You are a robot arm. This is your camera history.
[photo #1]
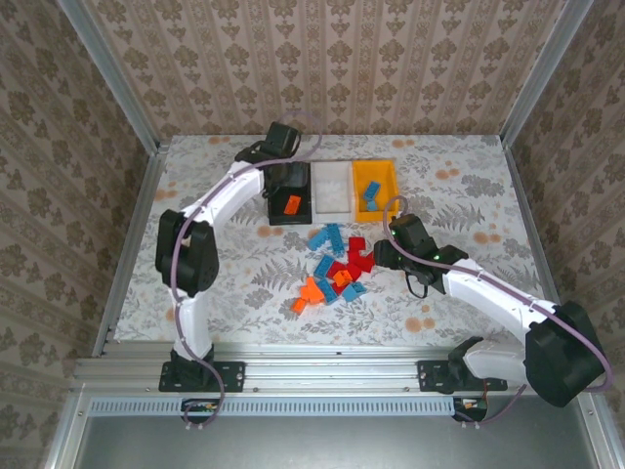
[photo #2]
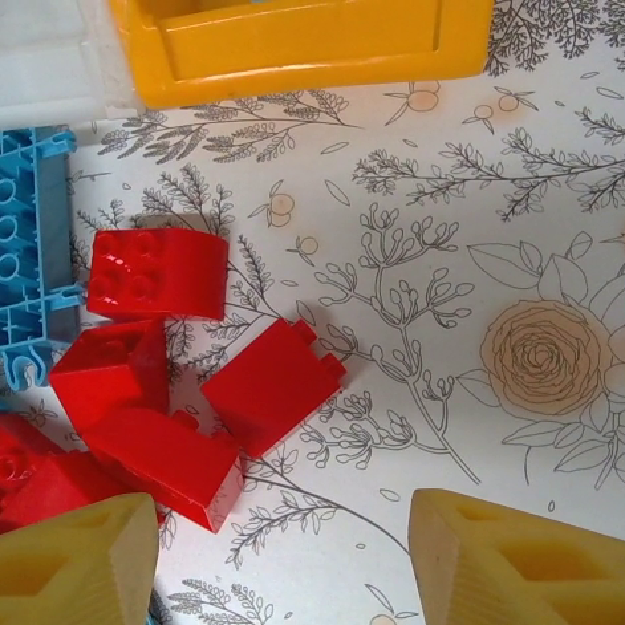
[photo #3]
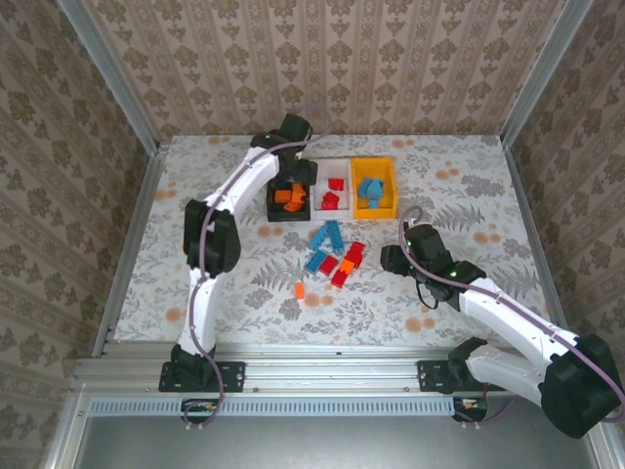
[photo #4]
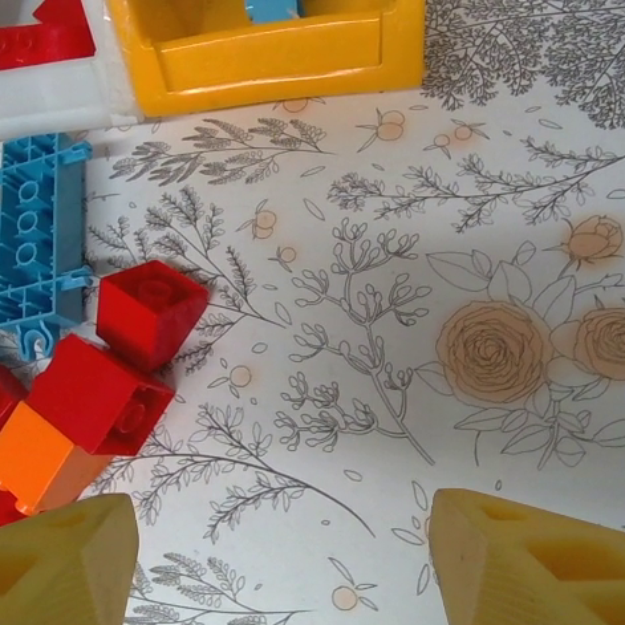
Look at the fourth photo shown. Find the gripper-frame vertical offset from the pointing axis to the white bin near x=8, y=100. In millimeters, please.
Moving 63 mm up aligns it.
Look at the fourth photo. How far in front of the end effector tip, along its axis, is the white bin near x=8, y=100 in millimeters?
The white bin near x=8, y=100 is 188 mm ahead.
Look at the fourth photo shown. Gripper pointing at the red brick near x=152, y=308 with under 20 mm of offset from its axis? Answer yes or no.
No.
